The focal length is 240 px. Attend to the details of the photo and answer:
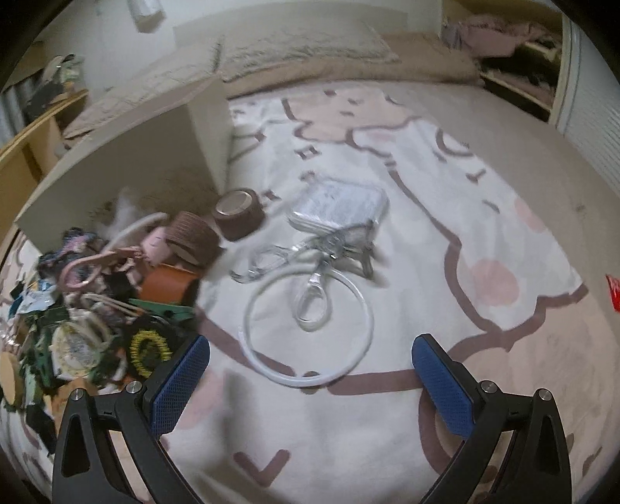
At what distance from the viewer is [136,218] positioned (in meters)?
0.163

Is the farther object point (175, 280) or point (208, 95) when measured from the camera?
point (208, 95)

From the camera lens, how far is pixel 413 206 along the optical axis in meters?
0.194

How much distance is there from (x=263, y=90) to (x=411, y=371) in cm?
83.1

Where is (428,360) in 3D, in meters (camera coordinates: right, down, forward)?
(0.050, 0.040, 0.089)

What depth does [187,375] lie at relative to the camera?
81 mm

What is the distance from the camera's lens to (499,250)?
154 millimetres

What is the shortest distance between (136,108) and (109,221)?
28.1 cm

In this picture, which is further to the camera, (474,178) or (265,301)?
(474,178)

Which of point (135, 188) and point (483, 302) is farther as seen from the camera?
point (135, 188)

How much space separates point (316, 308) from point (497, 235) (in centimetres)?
16.9

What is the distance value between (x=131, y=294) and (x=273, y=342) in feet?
0.389

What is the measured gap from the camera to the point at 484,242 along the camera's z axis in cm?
16.1

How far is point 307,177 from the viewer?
9.18 inches

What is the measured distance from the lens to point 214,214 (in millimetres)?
178

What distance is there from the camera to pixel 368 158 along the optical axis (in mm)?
247

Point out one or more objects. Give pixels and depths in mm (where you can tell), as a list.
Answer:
- clear clasp (312, 301)
- white ring (306, 326)
- clear plastic case (341, 204)
- brown tape roll (238, 213): 174 mm

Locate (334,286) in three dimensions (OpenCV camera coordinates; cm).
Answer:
(1.5, 1.3, 15.4)
